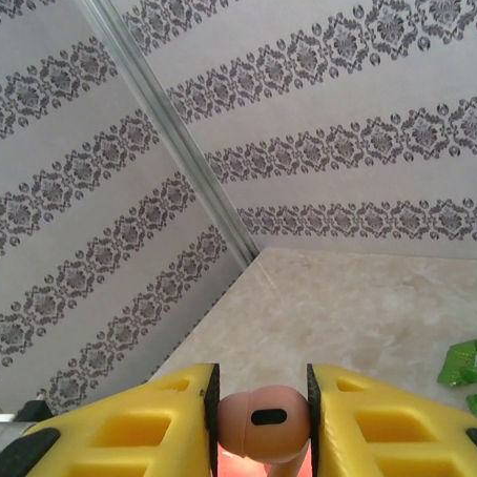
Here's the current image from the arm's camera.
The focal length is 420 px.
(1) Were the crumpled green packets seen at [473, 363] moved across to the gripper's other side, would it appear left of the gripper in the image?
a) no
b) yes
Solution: b) yes
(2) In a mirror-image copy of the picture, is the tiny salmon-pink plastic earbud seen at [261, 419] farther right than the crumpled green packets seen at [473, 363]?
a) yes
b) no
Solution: a) yes
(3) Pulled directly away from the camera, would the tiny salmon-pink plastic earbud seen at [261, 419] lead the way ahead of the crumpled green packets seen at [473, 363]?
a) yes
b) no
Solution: b) no
